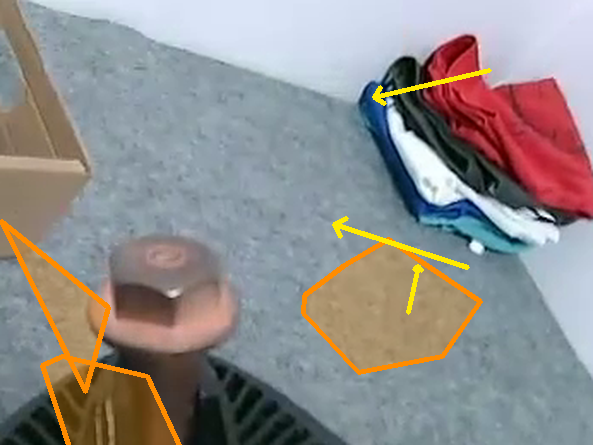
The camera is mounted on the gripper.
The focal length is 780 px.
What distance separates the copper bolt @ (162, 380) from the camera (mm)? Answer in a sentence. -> The depth is 113 millimeters.
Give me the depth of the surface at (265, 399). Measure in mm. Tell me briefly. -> Looks like 114 millimeters.
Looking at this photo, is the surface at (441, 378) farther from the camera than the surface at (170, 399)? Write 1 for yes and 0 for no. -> 1
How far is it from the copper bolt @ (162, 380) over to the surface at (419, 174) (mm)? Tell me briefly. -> Roughly 482 millimeters.
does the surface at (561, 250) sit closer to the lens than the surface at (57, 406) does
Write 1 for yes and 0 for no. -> 0
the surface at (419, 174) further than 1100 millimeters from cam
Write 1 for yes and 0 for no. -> 0
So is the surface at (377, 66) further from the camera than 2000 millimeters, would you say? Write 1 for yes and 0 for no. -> 0
